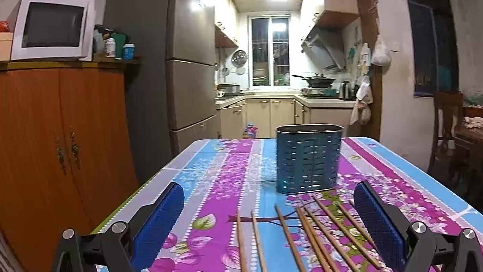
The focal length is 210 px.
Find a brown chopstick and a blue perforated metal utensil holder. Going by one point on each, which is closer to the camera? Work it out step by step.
Brown chopstick: at (299, 263), depth ≈ 23.9 cm
Blue perforated metal utensil holder: at (307, 150), depth ≈ 42.6 cm
Depths: 23.9 < 42.6
Closer to the camera: brown chopstick
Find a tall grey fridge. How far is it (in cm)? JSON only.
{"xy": [156, 6], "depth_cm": 87.0}
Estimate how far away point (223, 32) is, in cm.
250.4
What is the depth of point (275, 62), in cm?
381.0
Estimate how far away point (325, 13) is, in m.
1.788
